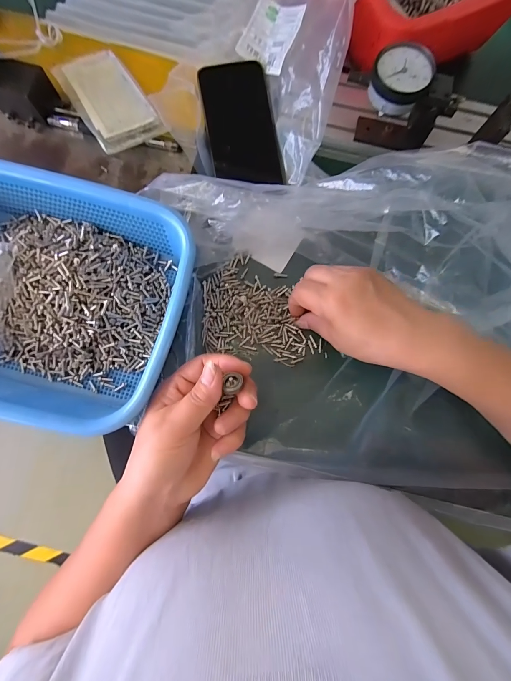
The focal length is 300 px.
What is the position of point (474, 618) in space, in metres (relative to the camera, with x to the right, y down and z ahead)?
(0.112, 0.142, 0.155)

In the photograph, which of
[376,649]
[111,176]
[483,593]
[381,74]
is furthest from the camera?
[111,176]

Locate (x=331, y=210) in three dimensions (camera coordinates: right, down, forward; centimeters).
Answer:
(7.8, -13.5, 31.5)

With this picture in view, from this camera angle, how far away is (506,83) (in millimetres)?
483

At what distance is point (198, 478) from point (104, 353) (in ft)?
0.508

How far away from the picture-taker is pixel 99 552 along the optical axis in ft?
0.793

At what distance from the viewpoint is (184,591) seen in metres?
0.188

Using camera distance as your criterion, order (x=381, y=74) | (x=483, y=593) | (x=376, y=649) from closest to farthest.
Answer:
(x=376, y=649), (x=483, y=593), (x=381, y=74)

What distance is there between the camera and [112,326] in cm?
29.8

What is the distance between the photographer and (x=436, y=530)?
21.3cm

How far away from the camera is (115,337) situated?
0.302 meters

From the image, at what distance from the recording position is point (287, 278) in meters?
0.337

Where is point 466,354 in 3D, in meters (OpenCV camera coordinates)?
(0.172, 0.011, 0.246)

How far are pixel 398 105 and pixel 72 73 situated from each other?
1.170ft

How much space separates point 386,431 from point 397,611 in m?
0.149

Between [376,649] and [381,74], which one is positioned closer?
[376,649]

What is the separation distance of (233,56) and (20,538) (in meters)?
1.337

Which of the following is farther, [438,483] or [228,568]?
[438,483]

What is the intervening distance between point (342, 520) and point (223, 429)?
104 millimetres

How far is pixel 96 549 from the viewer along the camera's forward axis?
245 mm

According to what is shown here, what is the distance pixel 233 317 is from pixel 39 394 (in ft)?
0.644

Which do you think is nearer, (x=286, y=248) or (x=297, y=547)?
(x=297, y=547)

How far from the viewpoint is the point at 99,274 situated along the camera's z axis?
0.966ft
